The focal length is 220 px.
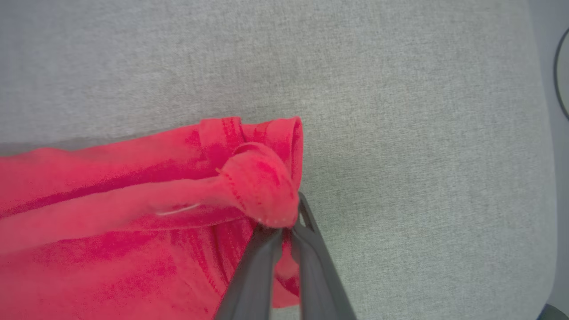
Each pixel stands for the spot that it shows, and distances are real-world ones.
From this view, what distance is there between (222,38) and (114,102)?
3.46 inches

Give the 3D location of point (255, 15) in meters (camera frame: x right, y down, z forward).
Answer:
(-0.020, -0.103, 0.156)

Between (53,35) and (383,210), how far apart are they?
27.4 centimetres

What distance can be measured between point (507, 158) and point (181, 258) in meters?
0.238

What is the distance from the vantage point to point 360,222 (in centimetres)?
15.5

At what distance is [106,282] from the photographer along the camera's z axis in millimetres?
136

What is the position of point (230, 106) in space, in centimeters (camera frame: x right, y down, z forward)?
(-3.7, -3.7, 15.3)

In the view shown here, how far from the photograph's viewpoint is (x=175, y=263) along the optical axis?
13.3cm

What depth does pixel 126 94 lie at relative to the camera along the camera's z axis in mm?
152

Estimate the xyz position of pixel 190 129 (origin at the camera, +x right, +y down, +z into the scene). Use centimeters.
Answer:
(-5.9, -1.9, 13.8)

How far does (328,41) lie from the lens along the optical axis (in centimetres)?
15.6

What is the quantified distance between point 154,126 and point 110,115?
0.032m

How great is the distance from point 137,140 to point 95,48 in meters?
0.081

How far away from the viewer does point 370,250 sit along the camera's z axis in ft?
0.509

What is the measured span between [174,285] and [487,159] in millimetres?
235

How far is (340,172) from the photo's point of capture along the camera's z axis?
15.5 cm

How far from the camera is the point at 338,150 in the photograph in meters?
0.155

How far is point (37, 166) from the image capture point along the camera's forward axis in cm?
13.1
